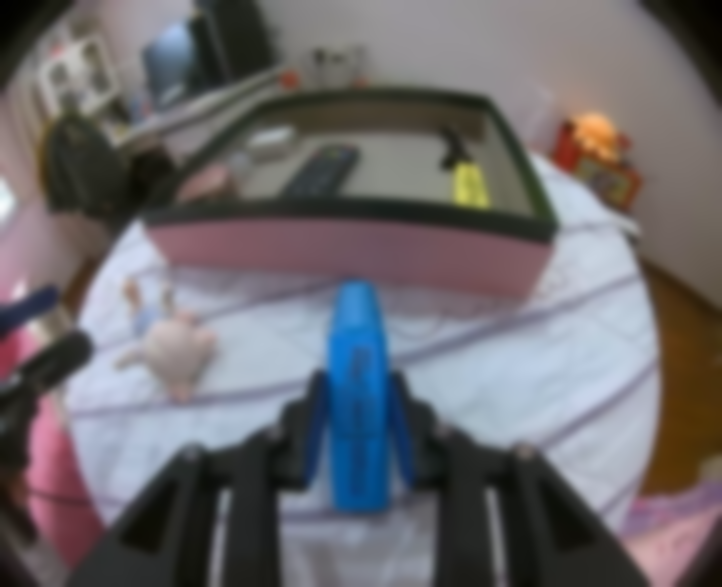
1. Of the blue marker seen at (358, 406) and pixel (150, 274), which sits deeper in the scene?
pixel (150, 274)
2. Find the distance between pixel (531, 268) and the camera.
12.5 cm
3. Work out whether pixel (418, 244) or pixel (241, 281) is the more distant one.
pixel (241, 281)
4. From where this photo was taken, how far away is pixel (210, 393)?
13.9 cm
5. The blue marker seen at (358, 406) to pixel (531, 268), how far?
11.1 cm
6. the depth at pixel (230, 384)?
14.1 cm
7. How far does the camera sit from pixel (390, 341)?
14.4 cm
